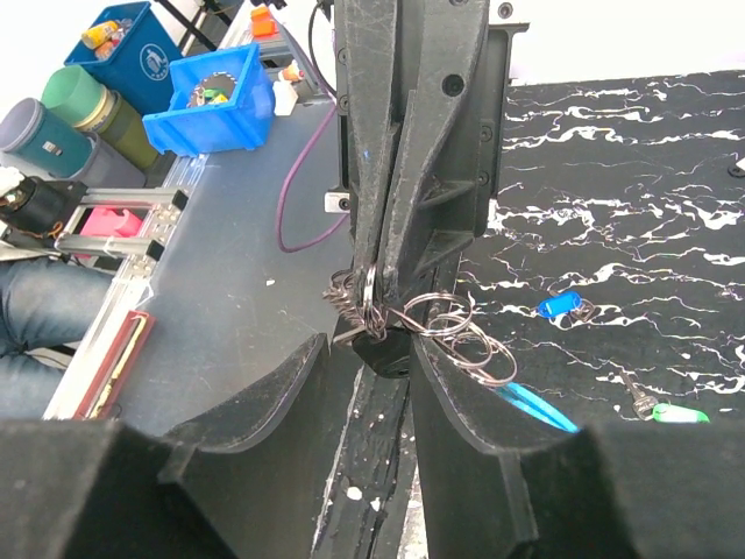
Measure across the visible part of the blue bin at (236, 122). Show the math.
True size ≈ 18.3 cm
Edge pixels: (198, 56), (216, 150)
Apparent size = √((216 - 198)² + (150 - 56)²) = 96 px
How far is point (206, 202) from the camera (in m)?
0.838
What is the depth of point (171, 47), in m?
2.181
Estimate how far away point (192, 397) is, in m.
0.654
